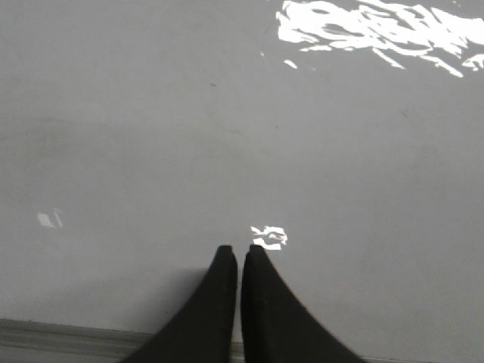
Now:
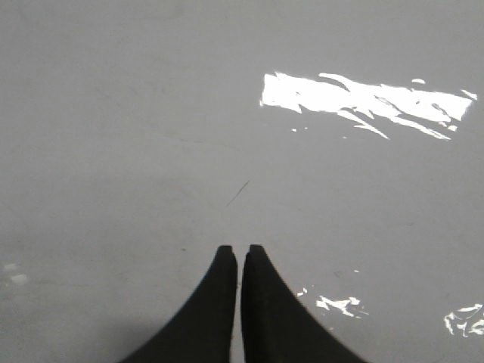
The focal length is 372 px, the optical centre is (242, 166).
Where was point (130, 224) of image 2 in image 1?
[145, 54]
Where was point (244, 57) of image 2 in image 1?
out of view
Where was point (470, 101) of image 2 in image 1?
out of view
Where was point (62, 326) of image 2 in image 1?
[72, 169]
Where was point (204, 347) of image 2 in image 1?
on the gripper
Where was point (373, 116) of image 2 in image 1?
out of view
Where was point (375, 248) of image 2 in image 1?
[454, 80]
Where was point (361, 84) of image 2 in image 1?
out of view
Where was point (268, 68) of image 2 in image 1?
out of view
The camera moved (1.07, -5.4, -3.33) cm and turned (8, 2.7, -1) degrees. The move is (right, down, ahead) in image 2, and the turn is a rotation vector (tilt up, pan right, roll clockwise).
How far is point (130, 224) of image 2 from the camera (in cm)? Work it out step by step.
Match in image 1: (145, 54)
Lens distortion: small
With the camera's turn undone = (145, 54) rotated by (-8, -2.7, 1) degrees = (131, 106)
Disparity in y = 106 - 224 = -118 px
Pixels from centre = 106 - 166 = -60 px
Depth = (focal length * move down - pixels from centre * move ahead) / disparity = (372 * (-5.4) - (-60) * (-3.33)) / (-118) = (-2008.8 - 199.8) / (-118) = -2208.6 / (-118) = 18.7 cm
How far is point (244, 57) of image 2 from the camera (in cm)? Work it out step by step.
Match in image 1: out of view, so can't triangulate
Depth ≈ 21.2 cm
